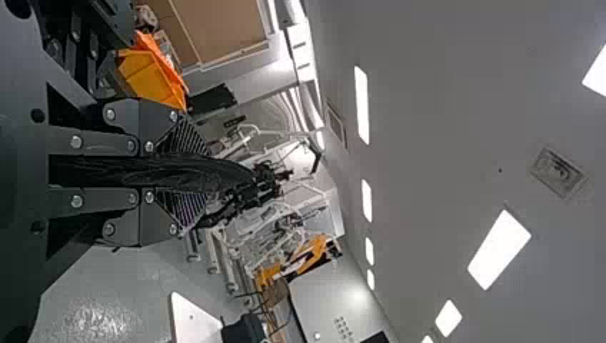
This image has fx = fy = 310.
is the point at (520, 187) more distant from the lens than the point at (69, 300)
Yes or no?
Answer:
yes
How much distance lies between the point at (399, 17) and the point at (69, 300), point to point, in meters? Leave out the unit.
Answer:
3.13
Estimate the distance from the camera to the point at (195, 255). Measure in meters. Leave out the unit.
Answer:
3.32
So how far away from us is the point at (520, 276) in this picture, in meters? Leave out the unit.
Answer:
2.63
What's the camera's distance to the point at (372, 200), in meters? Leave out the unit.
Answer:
5.64
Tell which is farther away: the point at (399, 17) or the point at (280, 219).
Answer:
point at (280, 219)
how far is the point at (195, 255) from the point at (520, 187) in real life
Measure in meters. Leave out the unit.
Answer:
3.06
